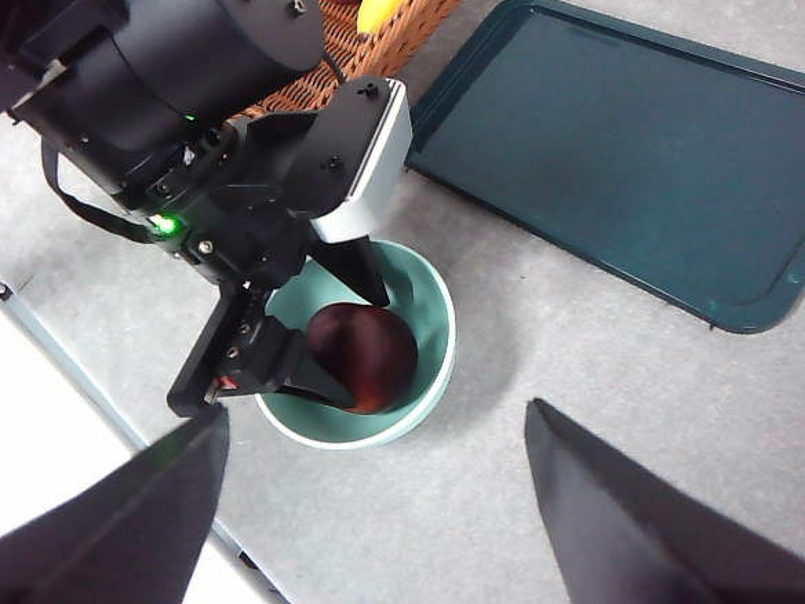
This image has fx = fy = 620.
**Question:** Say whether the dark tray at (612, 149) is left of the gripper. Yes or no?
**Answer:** No.

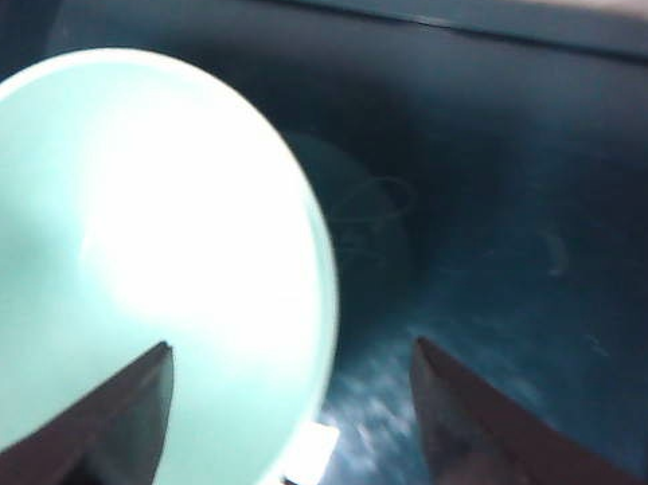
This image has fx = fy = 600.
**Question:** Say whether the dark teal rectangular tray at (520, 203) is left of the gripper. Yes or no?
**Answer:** No.

